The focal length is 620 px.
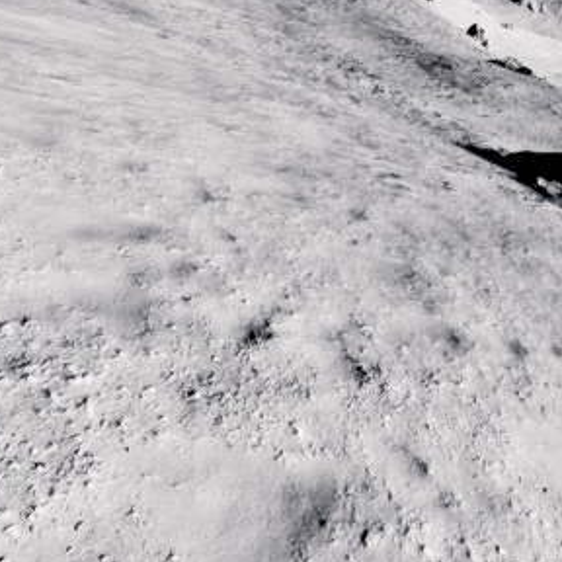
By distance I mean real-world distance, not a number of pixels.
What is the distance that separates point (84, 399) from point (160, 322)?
1411mm

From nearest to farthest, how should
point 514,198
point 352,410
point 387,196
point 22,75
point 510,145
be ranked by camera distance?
point 352,410
point 22,75
point 387,196
point 514,198
point 510,145

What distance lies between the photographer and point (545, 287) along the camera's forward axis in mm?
11971

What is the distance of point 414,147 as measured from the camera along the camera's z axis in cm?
2422

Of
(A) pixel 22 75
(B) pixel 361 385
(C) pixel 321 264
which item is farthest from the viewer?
(A) pixel 22 75

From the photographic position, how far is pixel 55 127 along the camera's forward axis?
938 centimetres

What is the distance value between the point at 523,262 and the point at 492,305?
3976mm

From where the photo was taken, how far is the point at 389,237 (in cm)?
1100

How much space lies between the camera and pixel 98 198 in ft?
25.1

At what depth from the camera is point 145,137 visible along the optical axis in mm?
10723

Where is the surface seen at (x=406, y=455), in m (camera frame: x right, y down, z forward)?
(1.07, 1.50, 5.14)

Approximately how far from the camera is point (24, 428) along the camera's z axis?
12.6 feet

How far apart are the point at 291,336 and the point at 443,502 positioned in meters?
2.30

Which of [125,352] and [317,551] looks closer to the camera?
[317,551]

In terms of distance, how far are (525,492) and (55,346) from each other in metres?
4.16

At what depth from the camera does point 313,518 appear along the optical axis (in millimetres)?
4040

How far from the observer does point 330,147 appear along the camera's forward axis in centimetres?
1667

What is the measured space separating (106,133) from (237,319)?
515 centimetres

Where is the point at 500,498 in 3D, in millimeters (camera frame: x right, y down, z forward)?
(1868, 1856, 5067)

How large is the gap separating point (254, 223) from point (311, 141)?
785 centimetres

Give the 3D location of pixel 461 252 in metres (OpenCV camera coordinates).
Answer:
(3.39, -0.46, 11.94)

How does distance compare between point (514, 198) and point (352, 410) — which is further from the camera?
point (514, 198)
